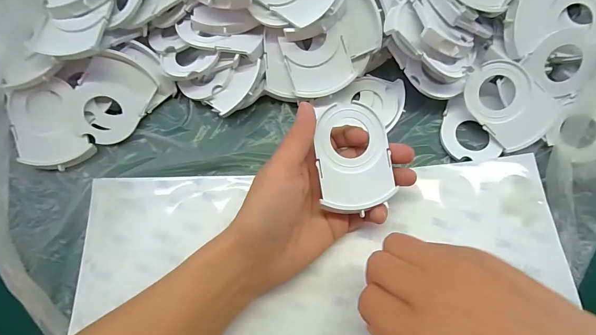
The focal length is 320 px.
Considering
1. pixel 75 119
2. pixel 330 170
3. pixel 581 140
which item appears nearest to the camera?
pixel 330 170

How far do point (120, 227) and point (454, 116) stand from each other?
299 mm

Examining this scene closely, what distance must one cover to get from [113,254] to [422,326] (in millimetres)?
236

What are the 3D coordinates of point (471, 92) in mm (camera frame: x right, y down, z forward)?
(148, -64, 268)

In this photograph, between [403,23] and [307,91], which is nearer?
[403,23]

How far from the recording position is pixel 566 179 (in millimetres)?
239

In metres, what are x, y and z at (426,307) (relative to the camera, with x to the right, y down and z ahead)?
(0.060, 0.066, 0.146)

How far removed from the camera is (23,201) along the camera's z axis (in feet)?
0.94

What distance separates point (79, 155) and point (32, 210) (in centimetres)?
6.0

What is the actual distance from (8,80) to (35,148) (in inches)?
2.39

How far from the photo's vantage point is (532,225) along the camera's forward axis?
242 mm

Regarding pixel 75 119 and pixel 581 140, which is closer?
pixel 581 140

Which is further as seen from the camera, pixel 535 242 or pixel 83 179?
pixel 83 179

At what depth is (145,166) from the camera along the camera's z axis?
0.29m

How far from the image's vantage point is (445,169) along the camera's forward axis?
0.26 meters

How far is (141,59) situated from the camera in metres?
0.30

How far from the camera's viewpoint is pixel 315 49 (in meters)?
0.28

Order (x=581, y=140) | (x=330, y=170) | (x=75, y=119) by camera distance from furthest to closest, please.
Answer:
(x=75, y=119), (x=581, y=140), (x=330, y=170)

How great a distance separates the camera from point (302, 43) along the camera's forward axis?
28.6 cm

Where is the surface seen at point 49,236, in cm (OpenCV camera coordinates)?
(-20.1, 5.6, 26.9)

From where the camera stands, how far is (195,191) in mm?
269

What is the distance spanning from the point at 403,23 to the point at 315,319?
238 millimetres

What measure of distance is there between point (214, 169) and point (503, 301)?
0.23 meters
